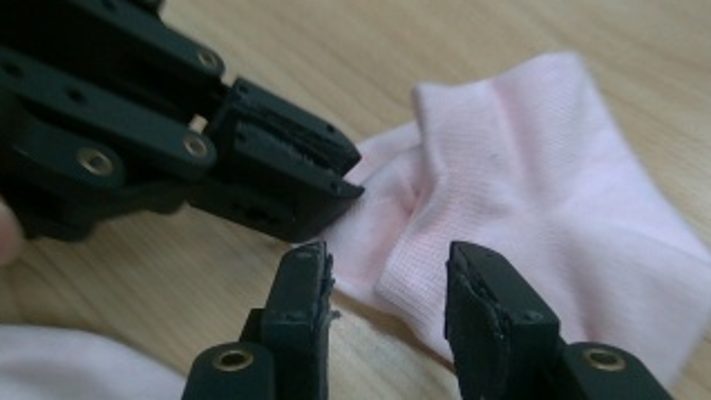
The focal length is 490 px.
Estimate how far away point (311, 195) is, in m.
0.122
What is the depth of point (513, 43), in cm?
17.8
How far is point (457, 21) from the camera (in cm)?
18.4
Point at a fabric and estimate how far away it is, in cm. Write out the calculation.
Position in the image: (510, 173)
Opposite edges: (392, 131), (705, 330)
Apparent size = sqrt((705 - 392)**2 + (330 - 131)**2) = 371 px
True size ~ 9.7 cm
Distance = focal length * true size / apparent size = 490 * 9.7 / 371 = 12.8 cm
